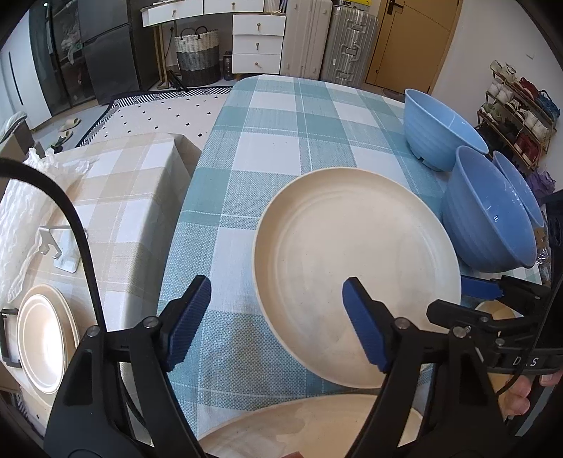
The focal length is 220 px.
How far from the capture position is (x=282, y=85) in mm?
454

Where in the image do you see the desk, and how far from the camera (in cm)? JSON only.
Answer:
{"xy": [282, 141], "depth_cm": 31.1}

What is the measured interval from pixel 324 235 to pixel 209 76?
2.006 meters

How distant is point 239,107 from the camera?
1.211 ft

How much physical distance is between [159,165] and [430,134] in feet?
1.727

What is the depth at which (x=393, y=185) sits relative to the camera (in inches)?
9.57

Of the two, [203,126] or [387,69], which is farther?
[387,69]

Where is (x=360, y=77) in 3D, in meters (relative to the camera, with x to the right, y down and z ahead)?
(0.804, -1.322, 1.577)

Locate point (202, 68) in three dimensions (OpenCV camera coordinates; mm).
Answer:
(-638, -1332, 1490)

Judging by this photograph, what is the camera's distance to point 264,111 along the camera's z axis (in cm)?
36.3

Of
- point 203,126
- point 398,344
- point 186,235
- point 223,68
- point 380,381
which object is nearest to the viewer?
point 398,344

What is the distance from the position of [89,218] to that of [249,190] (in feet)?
1.150

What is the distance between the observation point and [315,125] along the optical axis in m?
0.351

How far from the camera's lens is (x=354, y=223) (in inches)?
9.20

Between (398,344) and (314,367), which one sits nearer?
(398,344)

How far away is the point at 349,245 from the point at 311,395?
6.07 inches

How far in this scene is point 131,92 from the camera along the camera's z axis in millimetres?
1459

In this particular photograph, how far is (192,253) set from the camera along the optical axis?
200 millimetres

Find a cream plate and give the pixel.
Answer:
(357, 272)
